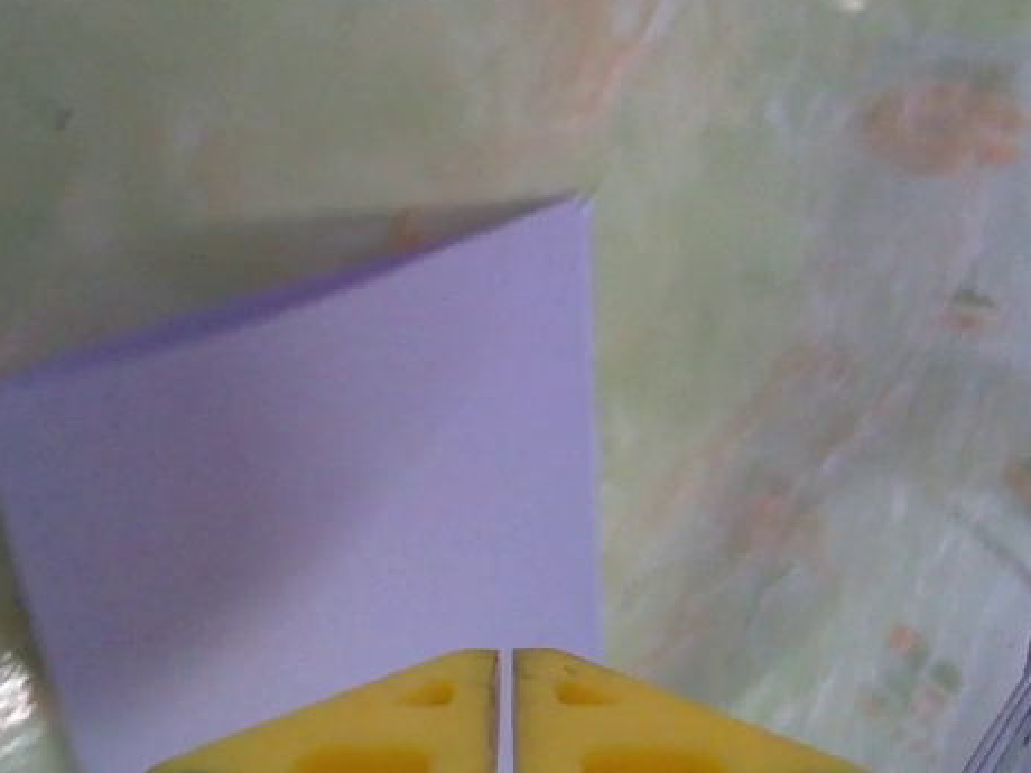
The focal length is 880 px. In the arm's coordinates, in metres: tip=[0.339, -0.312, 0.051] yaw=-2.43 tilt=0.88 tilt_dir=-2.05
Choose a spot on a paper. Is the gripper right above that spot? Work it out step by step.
Paper: at (303, 494)
Where the gripper would land: (308, 541)
Error right in the image ~ -0.001 m
Error up in the image ~ 0.007 m
Image right, in the arm's axes = (cos(yaw), sin(yaw)) = (cos(-2.43), sin(-2.43)) = (-0.757, -0.653)
Image up, in the arm's axes = (-sin(yaw), cos(yaw)) = (0.653, -0.757)
Move = error right * image right + error up * image up = -0.001 * (-0.757, -0.653) + 0.007 * (0.653, -0.757) = (0.005, -0.005) m
Target = tip + move = (0.339, -0.312) + (0.005, -0.005) = (0.344, -0.317) m
Length of the move = sqrt(0.005**2 + (-0.005)**2) = 0.007 m
Lined up (within 0.02 m)? 0.007 < 0.02, so yes
